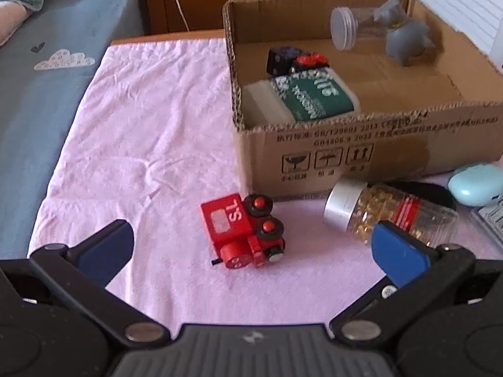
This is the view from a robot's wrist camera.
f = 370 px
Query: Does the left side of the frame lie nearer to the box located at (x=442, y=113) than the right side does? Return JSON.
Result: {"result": "no"}
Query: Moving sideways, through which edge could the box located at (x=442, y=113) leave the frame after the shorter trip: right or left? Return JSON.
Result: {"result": "right"}
